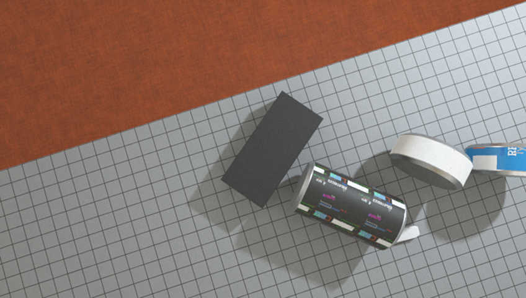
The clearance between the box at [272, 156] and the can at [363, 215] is 1.5 cm.
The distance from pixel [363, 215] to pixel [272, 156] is 12.3 cm.
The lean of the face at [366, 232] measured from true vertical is 53°.
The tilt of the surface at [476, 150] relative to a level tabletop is 78°.
